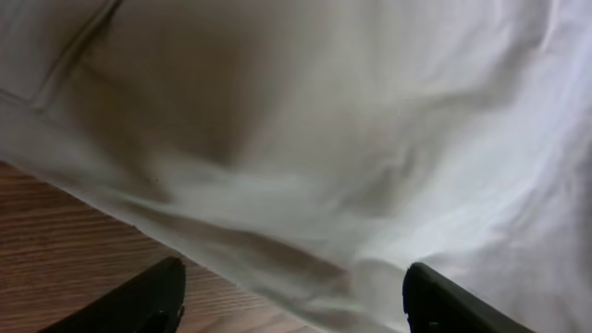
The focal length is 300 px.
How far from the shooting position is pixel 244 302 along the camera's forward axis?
16.9 centimetres

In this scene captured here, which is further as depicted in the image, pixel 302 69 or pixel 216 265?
pixel 216 265

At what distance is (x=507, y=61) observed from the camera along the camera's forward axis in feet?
0.44

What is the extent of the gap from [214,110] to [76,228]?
0.08m

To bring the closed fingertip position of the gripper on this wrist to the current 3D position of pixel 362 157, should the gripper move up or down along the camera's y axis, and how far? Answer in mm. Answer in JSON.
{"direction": "up", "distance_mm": 38}

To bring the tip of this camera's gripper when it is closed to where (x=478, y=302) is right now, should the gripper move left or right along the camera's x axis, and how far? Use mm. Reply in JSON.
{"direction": "right", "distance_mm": 42}

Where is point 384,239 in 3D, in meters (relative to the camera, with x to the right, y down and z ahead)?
(0.048, 0.040, 0.167)

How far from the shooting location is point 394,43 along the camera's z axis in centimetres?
12.3

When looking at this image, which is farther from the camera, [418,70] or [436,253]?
[436,253]

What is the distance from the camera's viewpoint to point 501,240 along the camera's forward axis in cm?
18.5

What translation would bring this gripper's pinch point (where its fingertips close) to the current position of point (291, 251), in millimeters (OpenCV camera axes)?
(-2, 10, 64)

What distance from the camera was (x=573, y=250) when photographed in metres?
0.20

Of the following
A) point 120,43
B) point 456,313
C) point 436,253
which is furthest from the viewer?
point 436,253

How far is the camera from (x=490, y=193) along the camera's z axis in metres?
0.17

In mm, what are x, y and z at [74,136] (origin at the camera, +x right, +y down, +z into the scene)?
(-87, -12, 116)

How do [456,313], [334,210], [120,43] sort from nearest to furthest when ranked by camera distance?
[456,313]
[120,43]
[334,210]

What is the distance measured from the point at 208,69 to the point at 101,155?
5.6 cm

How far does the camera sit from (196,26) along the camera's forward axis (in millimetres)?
107

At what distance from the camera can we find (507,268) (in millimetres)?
198

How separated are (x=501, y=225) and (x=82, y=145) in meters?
0.22

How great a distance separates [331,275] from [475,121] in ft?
0.36

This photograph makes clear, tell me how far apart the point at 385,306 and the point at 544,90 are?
0.491 feet

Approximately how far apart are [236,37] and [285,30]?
1.9 centimetres

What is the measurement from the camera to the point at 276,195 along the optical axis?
143 mm

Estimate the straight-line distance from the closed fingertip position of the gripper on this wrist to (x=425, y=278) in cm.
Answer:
3.9

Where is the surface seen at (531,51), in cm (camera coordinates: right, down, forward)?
(10.6, -5.3, 13.5)

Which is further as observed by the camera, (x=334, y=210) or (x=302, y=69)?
(x=334, y=210)
